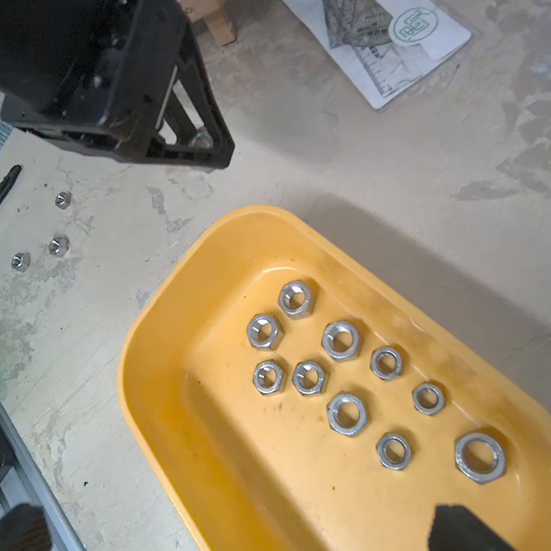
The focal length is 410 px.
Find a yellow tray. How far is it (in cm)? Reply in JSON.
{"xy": [308, 523], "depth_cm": 26.1}
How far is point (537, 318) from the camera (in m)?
0.237
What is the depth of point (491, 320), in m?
0.247
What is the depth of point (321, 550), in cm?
25.3
